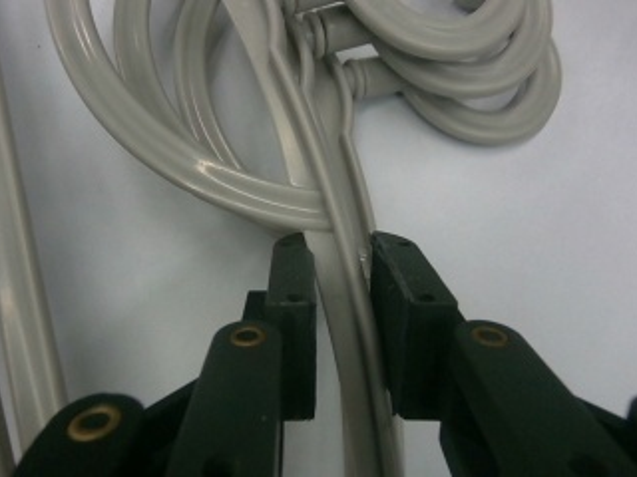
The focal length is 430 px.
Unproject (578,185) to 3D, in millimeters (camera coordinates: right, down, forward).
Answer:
(89, -18, 150)

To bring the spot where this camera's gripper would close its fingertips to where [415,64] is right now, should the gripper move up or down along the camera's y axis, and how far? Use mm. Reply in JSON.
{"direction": "up", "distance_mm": 50}

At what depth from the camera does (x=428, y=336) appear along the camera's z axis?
73 mm

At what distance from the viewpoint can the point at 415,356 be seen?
7.4cm

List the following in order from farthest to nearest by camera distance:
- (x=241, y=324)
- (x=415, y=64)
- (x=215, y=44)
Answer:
(x=215, y=44) → (x=415, y=64) → (x=241, y=324)

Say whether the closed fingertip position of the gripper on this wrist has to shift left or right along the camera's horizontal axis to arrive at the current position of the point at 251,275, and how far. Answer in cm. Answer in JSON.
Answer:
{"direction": "left", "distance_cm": 2.6}

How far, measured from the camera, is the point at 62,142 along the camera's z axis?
127 mm

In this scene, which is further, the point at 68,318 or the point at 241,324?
the point at 68,318

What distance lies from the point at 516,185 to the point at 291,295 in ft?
0.344

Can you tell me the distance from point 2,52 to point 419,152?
0.136 metres

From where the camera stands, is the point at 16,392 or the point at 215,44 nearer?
the point at 16,392

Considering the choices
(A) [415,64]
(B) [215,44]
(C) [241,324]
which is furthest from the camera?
(B) [215,44]

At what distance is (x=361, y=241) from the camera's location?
0.106 metres

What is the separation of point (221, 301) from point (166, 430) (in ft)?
0.212

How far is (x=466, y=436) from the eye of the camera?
63 millimetres

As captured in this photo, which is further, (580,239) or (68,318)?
(580,239)

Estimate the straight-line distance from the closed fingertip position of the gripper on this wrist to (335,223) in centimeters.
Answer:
2.8

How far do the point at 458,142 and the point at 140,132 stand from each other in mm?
105

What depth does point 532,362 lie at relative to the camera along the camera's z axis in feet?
0.207

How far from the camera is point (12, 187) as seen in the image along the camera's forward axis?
0.278ft

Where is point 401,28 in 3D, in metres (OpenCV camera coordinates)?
(0.018, -0.047, 0.096)

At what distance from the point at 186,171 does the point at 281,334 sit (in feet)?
0.119

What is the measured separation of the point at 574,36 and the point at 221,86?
133 mm

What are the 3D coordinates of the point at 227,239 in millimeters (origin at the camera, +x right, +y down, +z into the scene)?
(-26, 0, 125)

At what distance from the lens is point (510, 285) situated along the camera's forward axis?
0.138 m

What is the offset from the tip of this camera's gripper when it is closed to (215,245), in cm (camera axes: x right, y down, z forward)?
(-3.7, -0.4, 1.4)

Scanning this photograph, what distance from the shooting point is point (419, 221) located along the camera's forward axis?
13.8 centimetres
